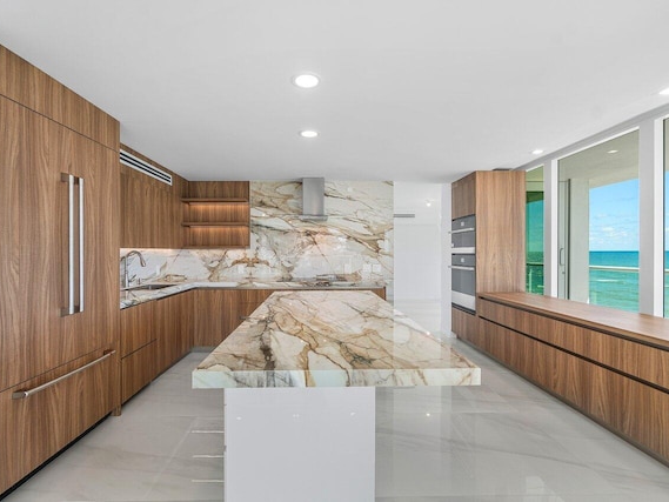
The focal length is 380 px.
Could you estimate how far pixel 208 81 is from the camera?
227 cm

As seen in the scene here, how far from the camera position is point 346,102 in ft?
8.68

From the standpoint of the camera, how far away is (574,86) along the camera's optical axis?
95.5 inches

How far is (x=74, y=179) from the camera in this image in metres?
2.31

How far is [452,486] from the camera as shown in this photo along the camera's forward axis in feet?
6.83

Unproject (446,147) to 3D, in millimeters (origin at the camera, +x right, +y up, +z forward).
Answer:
(1095, 1020, 3814)

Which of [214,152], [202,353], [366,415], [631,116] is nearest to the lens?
[366,415]

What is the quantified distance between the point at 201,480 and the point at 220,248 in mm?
3684

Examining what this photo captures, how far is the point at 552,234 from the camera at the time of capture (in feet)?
14.8

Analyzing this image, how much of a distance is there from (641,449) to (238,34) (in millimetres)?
3375

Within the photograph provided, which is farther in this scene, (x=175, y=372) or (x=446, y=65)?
(x=175, y=372)

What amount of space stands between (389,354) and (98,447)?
2191 mm

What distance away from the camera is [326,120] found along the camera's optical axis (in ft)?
9.87

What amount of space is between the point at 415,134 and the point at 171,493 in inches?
123

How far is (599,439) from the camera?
8.68 feet

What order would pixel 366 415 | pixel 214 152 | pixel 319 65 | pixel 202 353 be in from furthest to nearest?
1. pixel 202 353
2. pixel 214 152
3. pixel 319 65
4. pixel 366 415

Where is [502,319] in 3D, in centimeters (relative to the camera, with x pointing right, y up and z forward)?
(182, -74, 422)

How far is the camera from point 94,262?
2.55 meters

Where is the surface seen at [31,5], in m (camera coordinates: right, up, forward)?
(-1.25, 1.01, 1.53)

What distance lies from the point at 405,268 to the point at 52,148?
967 cm

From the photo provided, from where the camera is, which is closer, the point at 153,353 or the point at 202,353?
the point at 153,353

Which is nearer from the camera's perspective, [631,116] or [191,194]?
[631,116]

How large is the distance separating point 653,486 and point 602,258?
3.05 meters
